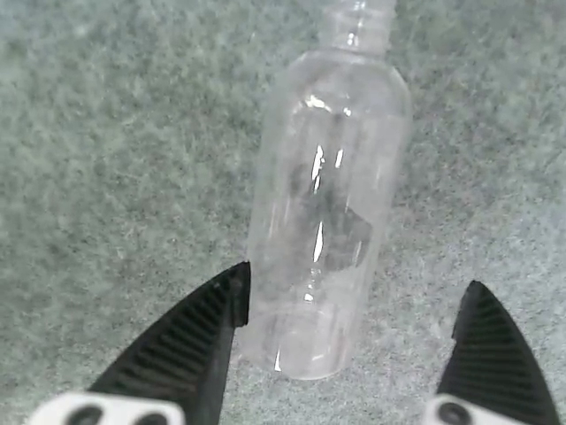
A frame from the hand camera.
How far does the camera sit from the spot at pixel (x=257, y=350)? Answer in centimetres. Approximately 16 cm.
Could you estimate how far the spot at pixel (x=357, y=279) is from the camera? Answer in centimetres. Estimated at 16 cm.
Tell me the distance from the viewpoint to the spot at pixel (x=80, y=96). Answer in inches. 5 in or so.
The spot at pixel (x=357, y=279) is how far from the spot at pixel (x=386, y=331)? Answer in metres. 0.03 m
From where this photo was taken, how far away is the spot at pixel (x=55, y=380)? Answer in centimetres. It's 15 cm away.
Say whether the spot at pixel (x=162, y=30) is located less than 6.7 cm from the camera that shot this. No
